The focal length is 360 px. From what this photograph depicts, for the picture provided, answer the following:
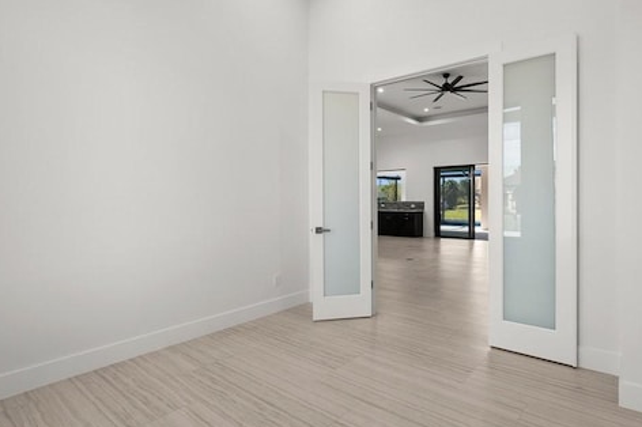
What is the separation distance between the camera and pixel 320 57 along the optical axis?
4213 mm

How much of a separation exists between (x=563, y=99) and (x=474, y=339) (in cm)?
208

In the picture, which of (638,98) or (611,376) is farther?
(611,376)

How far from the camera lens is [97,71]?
2770mm

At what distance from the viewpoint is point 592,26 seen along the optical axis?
2.34 m

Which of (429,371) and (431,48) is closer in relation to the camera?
(429,371)

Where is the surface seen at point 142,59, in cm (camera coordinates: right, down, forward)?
(-144, -126, 300)

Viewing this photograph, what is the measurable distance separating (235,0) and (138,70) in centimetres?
133

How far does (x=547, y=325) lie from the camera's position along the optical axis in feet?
8.56

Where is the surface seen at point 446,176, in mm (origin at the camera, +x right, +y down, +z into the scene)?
(4008, -1192, 10851)

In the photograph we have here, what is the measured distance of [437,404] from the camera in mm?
2098

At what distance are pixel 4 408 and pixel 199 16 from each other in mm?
3225

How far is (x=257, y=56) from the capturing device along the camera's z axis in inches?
149

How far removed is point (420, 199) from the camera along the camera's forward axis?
37.2 feet

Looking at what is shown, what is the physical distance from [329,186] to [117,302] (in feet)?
6.92

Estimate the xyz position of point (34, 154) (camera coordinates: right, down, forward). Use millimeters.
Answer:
(-1868, -398, 2528)

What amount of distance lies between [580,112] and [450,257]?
5.23m

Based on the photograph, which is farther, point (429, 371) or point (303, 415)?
point (429, 371)

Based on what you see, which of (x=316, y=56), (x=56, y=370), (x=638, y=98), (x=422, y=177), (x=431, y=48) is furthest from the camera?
(x=422, y=177)

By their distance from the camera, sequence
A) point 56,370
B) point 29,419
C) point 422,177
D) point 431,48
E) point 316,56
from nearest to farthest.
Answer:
1. point 29,419
2. point 56,370
3. point 431,48
4. point 316,56
5. point 422,177

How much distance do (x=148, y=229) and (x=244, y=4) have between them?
7.98ft

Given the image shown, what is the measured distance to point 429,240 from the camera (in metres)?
10.5

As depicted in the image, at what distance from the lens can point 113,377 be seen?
8.82ft
